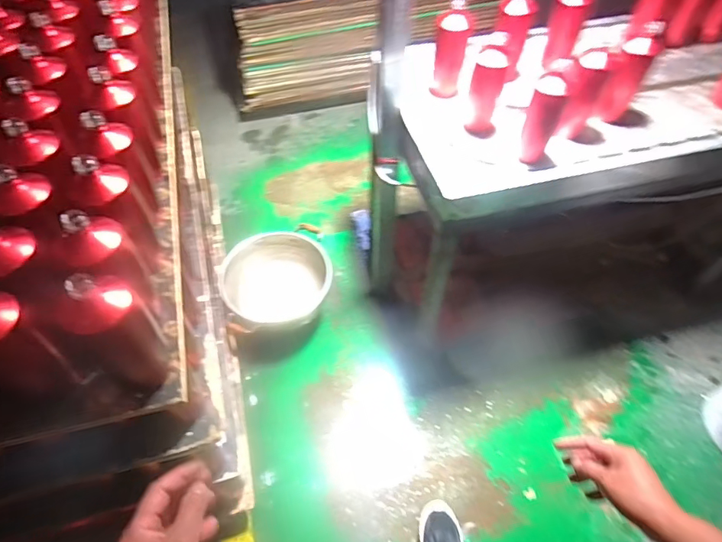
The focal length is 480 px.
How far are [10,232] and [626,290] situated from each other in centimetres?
173.7

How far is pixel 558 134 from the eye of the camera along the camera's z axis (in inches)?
42.11

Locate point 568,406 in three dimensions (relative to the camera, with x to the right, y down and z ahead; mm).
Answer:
(615, 403, 1451)

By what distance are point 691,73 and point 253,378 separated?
1.450m

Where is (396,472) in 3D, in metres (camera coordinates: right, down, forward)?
(0.094, 0.549, 1.312)

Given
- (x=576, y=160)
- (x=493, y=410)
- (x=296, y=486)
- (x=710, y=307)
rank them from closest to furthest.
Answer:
(x=576, y=160) → (x=296, y=486) → (x=493, y=410) → (x=710, y=307)

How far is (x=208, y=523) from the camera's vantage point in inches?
17.49

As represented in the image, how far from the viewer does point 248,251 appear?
1541mm

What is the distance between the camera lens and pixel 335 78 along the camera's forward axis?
2.047 m

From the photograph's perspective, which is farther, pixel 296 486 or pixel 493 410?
pixel 493 410

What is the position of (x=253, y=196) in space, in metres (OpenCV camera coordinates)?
(-0.433, -0.298, 1.922)

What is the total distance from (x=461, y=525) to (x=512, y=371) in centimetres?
47.6

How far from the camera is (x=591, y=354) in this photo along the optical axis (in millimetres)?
1503

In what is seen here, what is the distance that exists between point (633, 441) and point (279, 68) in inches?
70.52

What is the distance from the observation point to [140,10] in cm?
93.6

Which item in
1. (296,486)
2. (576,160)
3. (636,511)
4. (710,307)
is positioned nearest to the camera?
(636,511)

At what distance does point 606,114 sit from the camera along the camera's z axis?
113.2cm

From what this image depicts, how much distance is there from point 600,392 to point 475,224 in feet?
2.061

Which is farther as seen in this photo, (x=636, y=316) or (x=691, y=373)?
(x=636, y=316)

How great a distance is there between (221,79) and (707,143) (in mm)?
2075

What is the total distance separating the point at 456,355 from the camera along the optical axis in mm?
1515

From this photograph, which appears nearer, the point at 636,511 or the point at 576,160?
the point at 636,511

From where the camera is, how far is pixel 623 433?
1.392 metres
